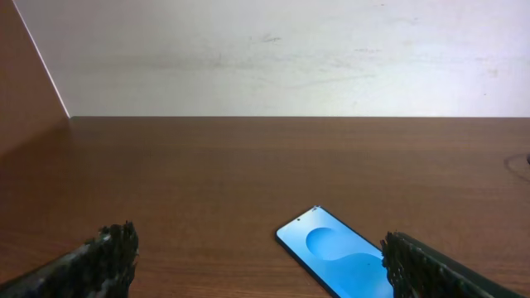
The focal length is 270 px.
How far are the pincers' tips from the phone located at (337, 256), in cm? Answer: 22.4
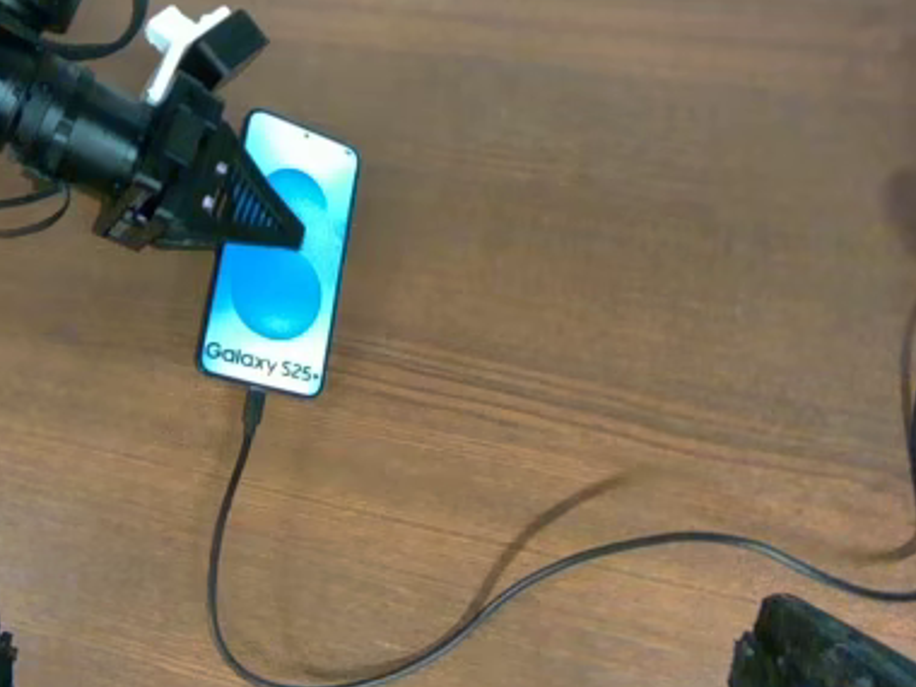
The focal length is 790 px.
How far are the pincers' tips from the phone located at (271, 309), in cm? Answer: 34.8
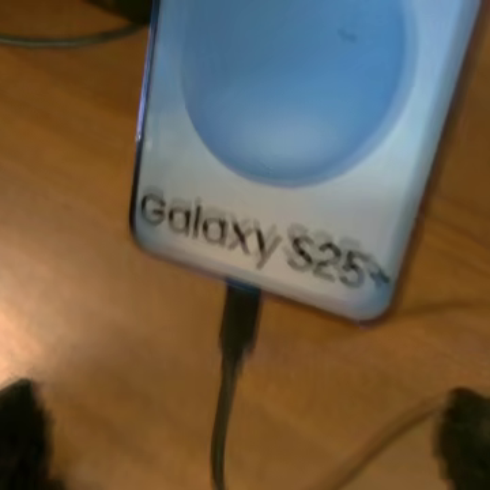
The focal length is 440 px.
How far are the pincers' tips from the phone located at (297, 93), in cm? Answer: 7.1
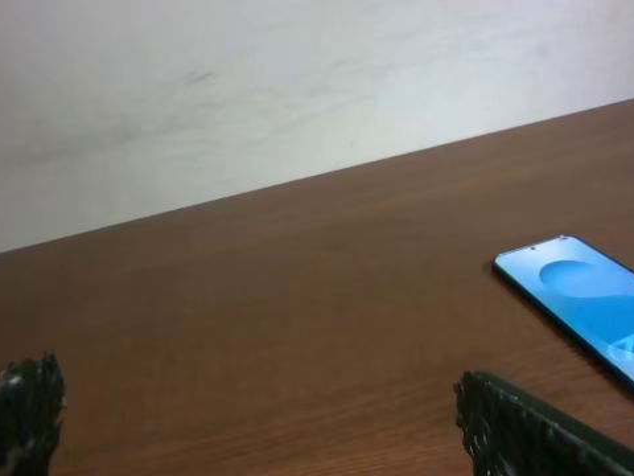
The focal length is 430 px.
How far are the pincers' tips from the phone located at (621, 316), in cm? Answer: 30.6
